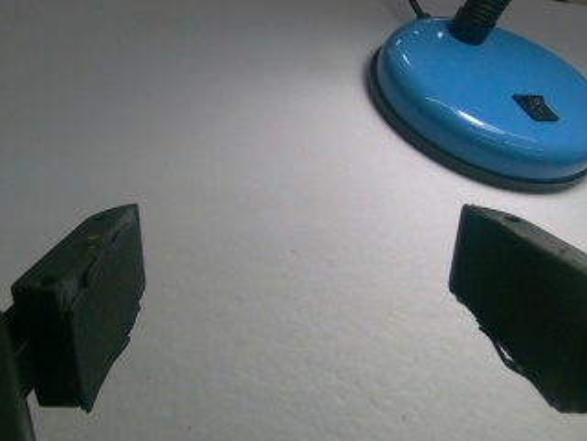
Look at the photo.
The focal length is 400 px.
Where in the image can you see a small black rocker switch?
(534, 107)
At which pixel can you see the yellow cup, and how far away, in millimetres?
The camera can't see the yellow cup from here.
